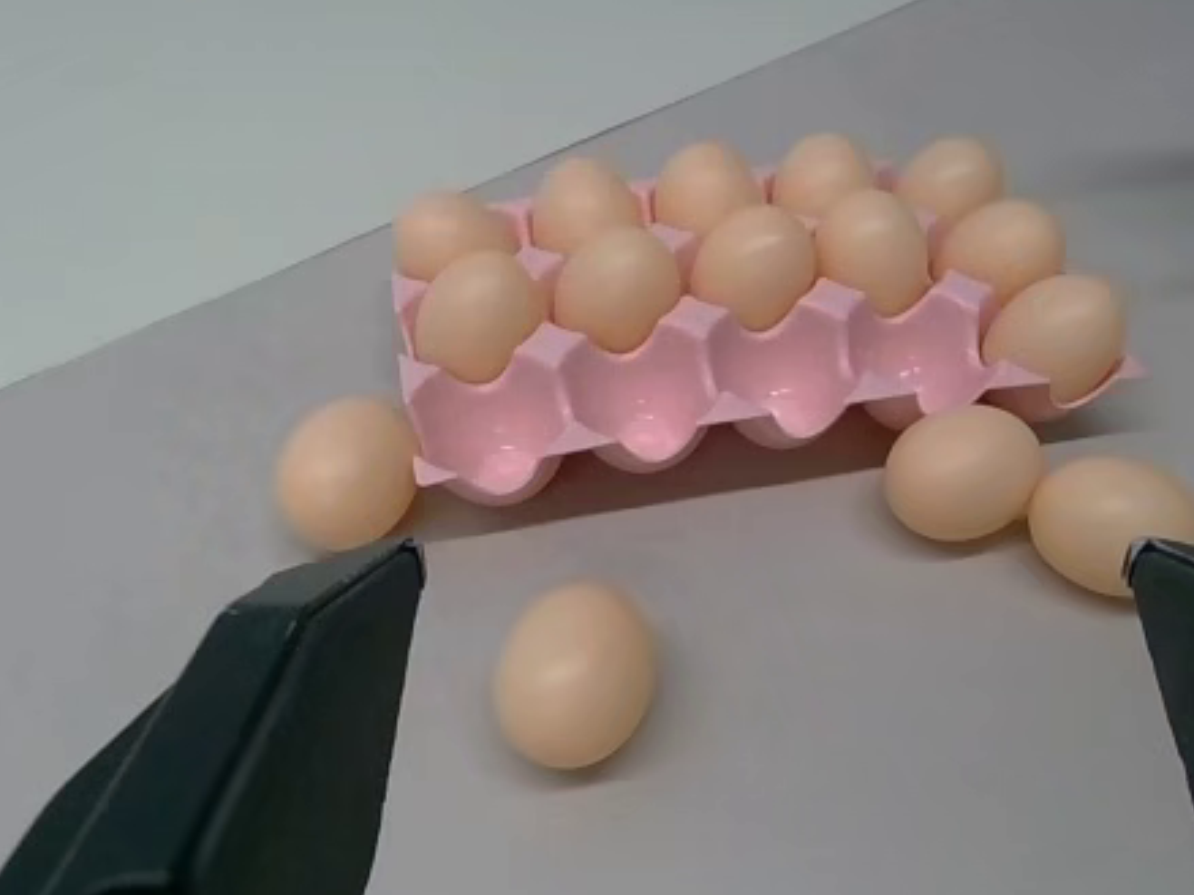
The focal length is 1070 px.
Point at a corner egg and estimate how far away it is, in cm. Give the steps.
Location: (871, 240)
Edge pixels: (826, 212), (929, 284)
Size in the image = √((929 − 826)² + (284 − 212)²) = 126 px
Real size ≈ 4.1 cm
Depth = focal length × real size ÷ size in the image = 1070 × 4.1 ÷ 126 = 34.8 cm
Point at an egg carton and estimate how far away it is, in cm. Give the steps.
Location: (635, 409)
Edge pixels: (401, 390), (1108, 387)
Size in the image = √((1108 − 401)² + (390 − 387)²) = 707 px
Real size ≈ 21.7 cm
Depth = focal length × real size ÷ size in the image = 1070 × 21.7 ÷ 707 = 32.8 cm
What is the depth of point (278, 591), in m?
0.081
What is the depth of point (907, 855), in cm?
24.8
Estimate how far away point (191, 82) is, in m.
0.523
